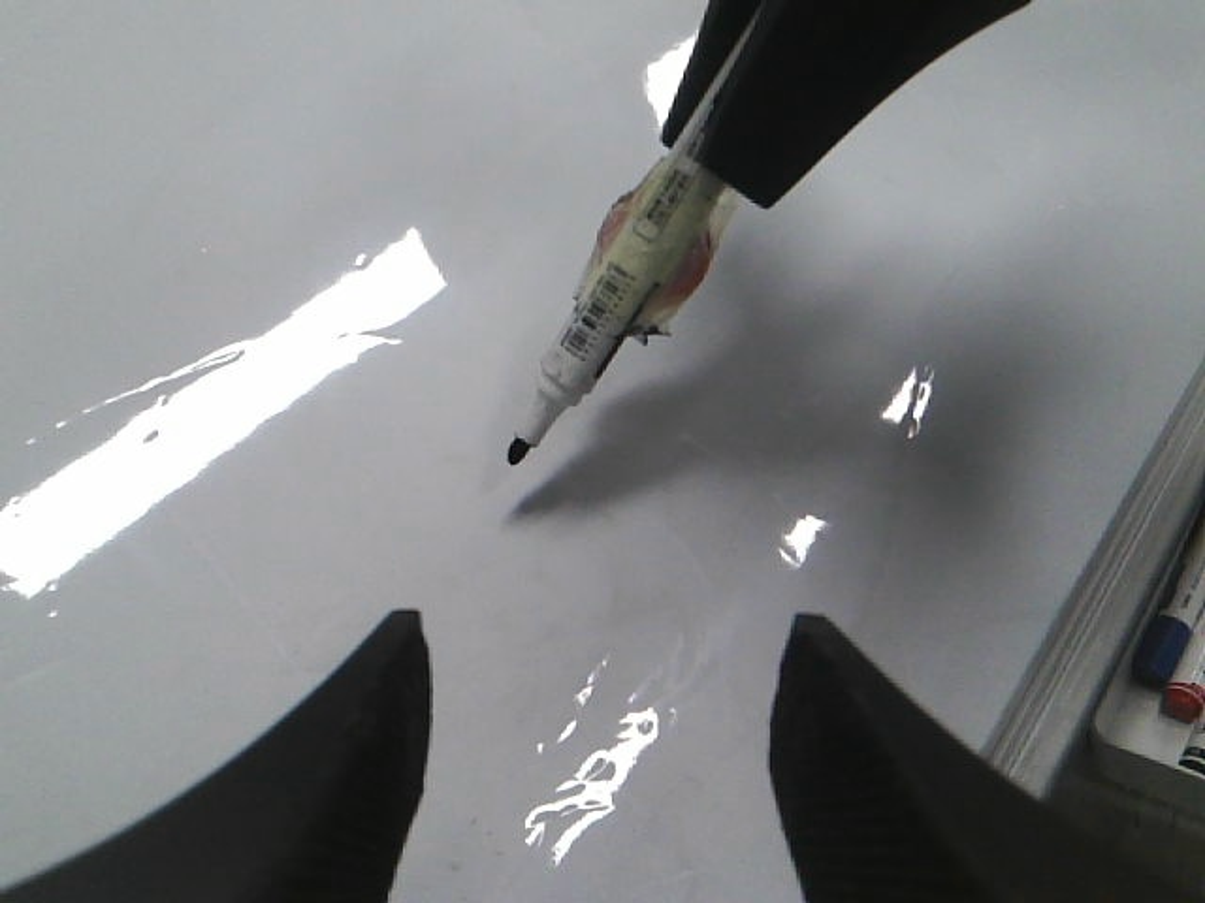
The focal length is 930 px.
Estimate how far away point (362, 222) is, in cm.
26.6
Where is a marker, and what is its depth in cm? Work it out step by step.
Position in the image: (659, 236)
Edges: (602, 222), (701, 277)
Size in the image = sqrt((701 - 602)**2 + (277 - 222)**2) = 113 px
Physical size ~ 2.7 cm
Depth = focal length * physical size / size in the image = 930 * 2.7 / 113 = 22.2 cm
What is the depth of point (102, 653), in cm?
20.2
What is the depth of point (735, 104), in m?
0.20
